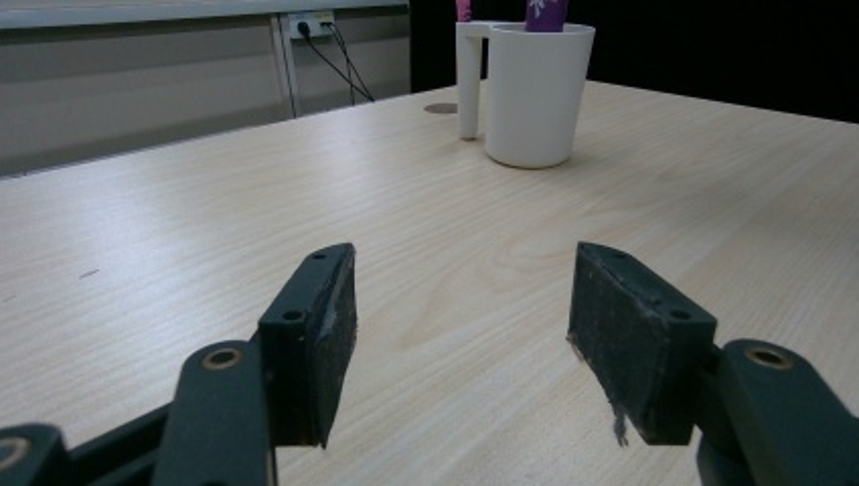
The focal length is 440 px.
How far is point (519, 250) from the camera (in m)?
0.243
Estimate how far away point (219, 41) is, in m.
1.366
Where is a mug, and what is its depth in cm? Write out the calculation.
Position in the image: (537, 92)
Opposite edges: (519, 167), (525, 31)
Size in the image = √((525 - 519)² + (167 - 31)²) = 136 px
Actual size ≈ 9.5 cm
Distance from the camera = focal length × actual size / size in the image = 440 × 9.5 / 136 = 30.7 cm
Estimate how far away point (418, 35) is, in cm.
137.3
